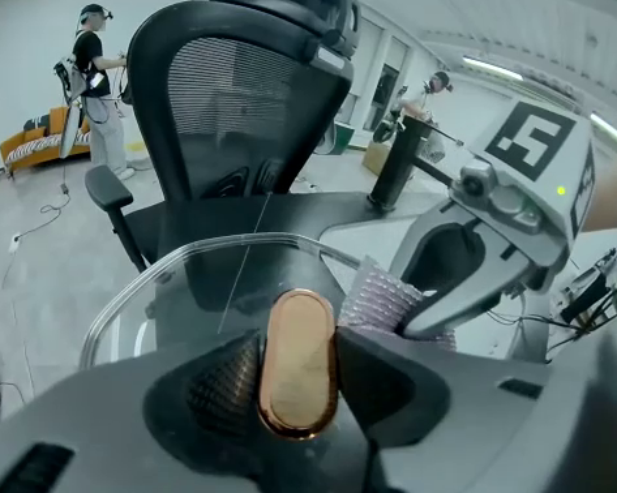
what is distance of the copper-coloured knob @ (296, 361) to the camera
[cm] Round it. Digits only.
8

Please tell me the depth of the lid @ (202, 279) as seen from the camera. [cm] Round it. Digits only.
17

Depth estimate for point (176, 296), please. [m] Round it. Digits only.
0.16

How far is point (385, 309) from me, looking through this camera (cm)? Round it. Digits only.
13

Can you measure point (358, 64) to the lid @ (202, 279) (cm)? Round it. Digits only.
452

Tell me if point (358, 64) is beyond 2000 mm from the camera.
yes

